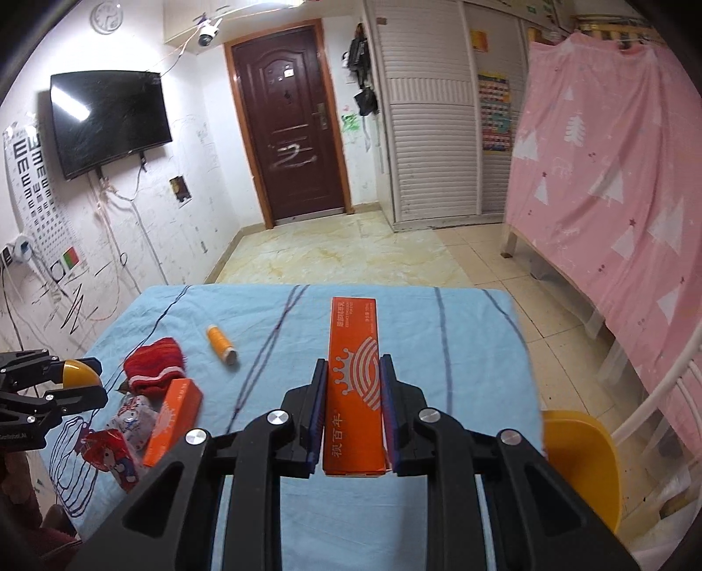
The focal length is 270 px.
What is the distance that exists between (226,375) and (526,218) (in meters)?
1.681

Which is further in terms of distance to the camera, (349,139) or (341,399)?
(349,139)

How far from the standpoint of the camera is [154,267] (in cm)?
122.3

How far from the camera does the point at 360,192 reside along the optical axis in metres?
2.533

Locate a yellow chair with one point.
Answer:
[584,461]

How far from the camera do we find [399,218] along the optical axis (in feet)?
6.842

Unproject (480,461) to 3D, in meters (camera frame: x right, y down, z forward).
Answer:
(0.036, 0.046, 0.060)

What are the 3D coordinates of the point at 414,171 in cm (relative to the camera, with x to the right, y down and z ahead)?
(46.9, -96.5, 184.6)

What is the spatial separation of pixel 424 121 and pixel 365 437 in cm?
208.2

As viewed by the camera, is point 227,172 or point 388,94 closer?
point 388,94

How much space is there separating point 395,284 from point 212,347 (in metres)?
1.408

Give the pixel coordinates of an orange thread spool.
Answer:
[222,343]

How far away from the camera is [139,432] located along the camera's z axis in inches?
6.05

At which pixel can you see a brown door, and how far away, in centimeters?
(290,132), 212.1 centimeters

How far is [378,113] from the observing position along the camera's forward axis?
62.90 inches

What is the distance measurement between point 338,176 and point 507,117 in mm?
1686

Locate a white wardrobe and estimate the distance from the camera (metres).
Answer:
(430, 132), 1.652 metres

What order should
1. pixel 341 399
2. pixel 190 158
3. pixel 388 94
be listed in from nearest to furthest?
pixel 341 399
pixel 388 94
pixel 190 158

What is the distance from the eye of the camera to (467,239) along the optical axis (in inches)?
75.66

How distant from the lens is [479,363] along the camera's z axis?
8.10 inches

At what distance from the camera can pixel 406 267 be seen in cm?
171.9

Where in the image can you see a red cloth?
(153,365)

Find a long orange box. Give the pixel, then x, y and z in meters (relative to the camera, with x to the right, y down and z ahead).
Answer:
(353,387), at (0.001, 0.035, 0.104)
